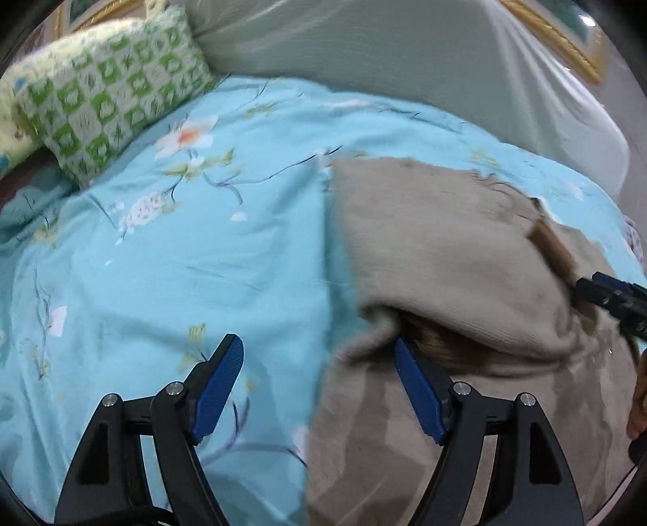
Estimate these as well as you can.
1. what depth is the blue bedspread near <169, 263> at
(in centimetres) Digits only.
17.1
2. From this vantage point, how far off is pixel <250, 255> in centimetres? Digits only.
18.4
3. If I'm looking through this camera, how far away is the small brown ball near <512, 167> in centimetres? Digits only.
Not visible.
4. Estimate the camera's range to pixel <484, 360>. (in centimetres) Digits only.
13.1
